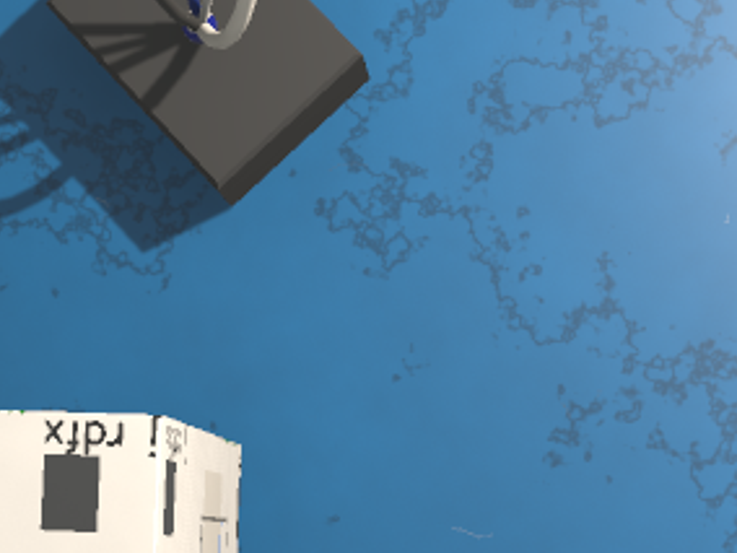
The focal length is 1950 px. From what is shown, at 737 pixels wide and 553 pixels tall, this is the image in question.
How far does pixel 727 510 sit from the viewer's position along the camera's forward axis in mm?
823

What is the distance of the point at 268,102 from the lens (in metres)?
0.82

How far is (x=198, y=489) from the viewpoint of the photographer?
73.1 centimetres

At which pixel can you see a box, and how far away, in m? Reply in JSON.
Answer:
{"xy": [99, 517], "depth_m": 0.650}

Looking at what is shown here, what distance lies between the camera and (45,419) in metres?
0.66
